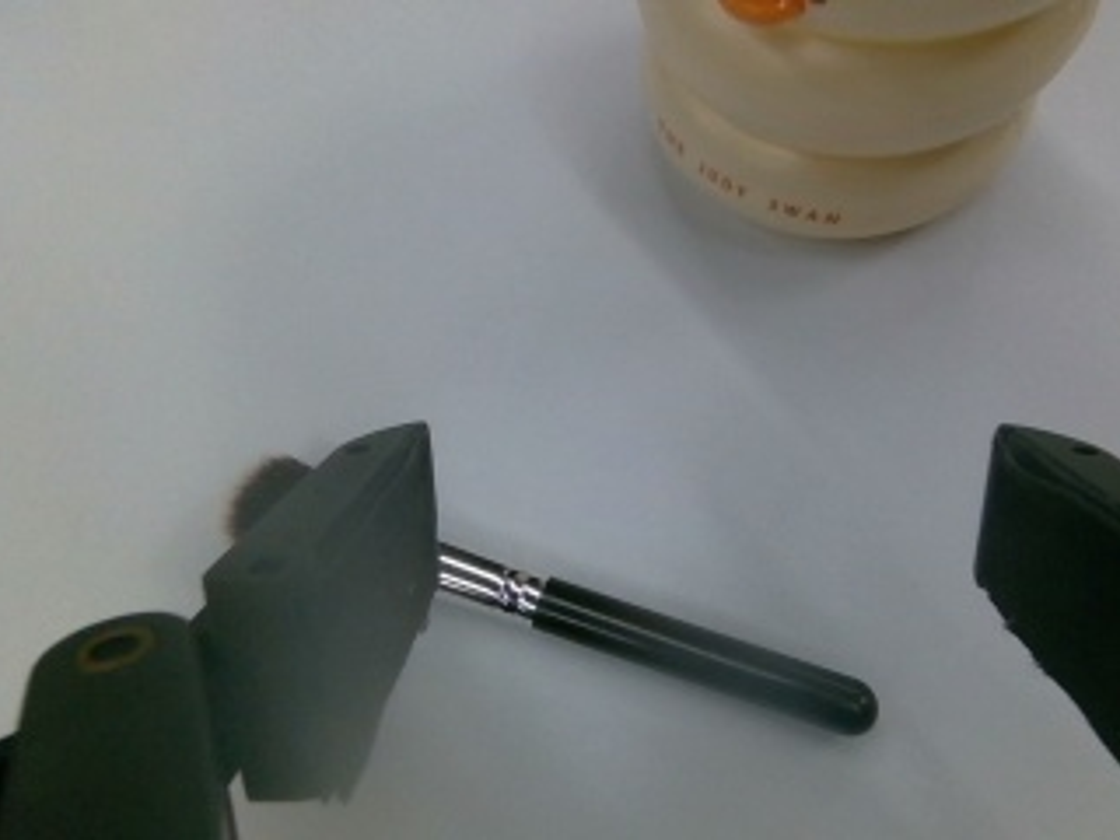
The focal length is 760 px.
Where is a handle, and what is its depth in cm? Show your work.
Location: (817, 694)
Edge pixels: (537, 602), (876, 715)
Size in the image = √((876 - 537)² + (715 - 602)²) = 357 px
True size ≈ 7.4 cm
Depth = focal length × true size / size in the image = 760 × 7.4 / 357 = 15.8 cm
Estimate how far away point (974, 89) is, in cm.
15.0
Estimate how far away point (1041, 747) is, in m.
0.160
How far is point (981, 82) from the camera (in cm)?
14.9
